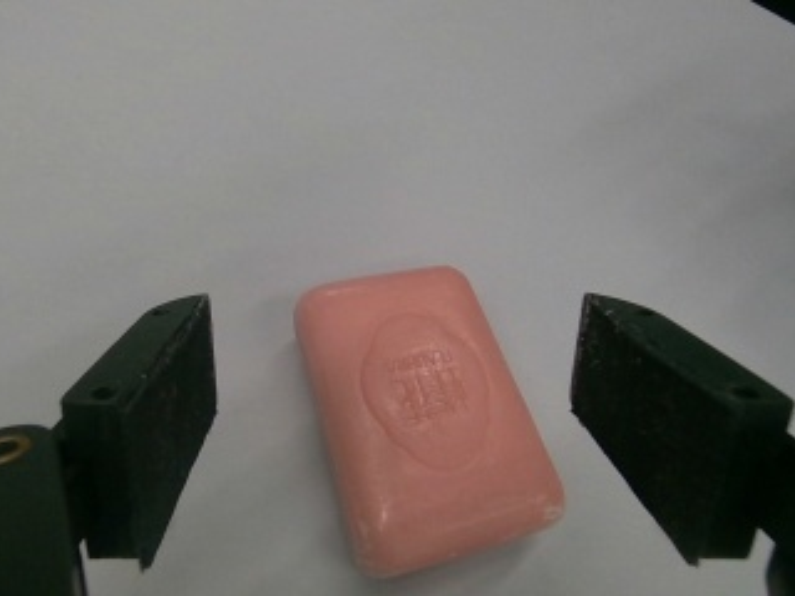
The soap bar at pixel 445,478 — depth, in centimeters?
It's roughly 12.6 cm from the lens.
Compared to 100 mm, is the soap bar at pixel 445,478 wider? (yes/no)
No
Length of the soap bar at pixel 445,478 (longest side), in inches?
About 2.9 in.
